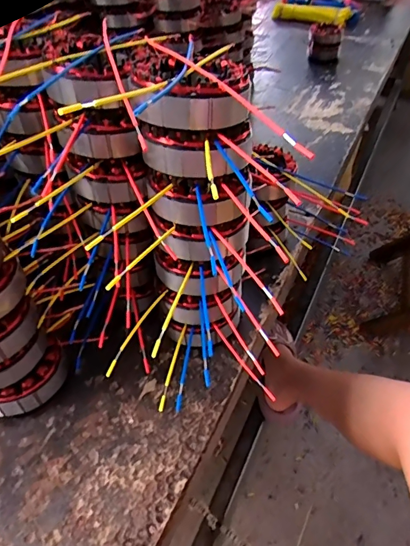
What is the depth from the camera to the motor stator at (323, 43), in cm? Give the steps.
Opposite edges: (324, 24), (324, 64)
Real size across the line of sight ~ 10.9 cm
Apparent size = 64 - 24 = 40 px
Focal length ~ 420 px
Distance from the camera = focal length * real size / apparent size = 420 * 10.9 / 40 = 114.5 cm
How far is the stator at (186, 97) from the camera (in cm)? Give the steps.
Opposite edges: (130, 84), (251, 95)
Real size across the line of sight ~ 8.8 cm
Apparent size = sqrt((251 - 130)**2 + (95 - 84)**2) = 121 px
Distance from the camera = focal length * real size / apparent size = 420 * 8.8 / 121 = 30.5 cm
